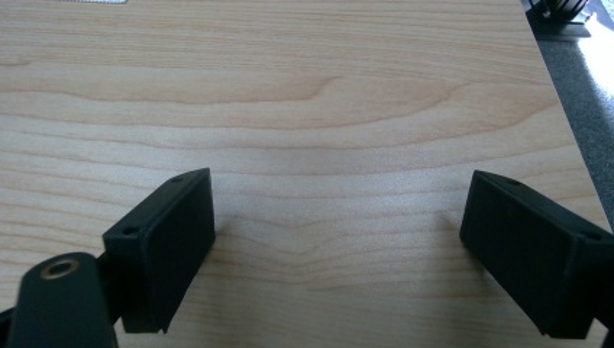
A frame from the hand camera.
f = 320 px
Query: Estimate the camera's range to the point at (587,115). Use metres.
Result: 0.851 metres.
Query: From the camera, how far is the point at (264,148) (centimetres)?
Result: 12.1 centimetres.
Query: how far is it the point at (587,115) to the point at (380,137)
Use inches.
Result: 41.1 inches.
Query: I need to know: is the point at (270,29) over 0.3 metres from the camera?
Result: Nope.
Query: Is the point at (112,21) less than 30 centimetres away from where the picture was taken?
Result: Yep.
